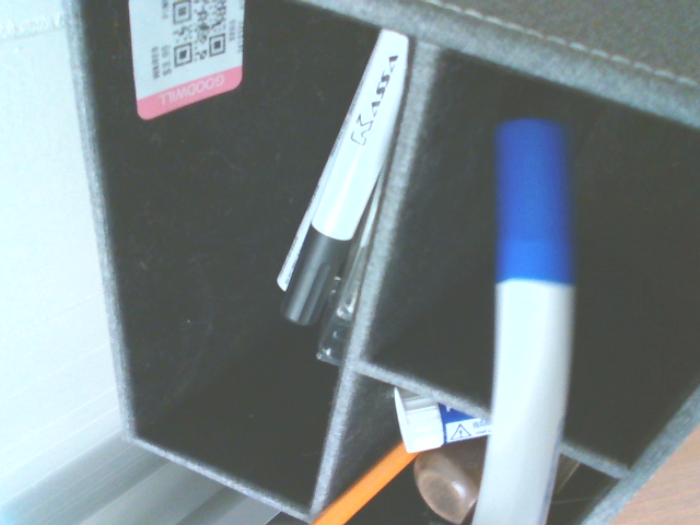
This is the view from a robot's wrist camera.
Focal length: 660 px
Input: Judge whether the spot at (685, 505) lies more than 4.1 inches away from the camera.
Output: Yes
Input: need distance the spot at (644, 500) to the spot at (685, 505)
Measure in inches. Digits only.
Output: 0.6
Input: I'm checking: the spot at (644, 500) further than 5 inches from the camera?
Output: Yes
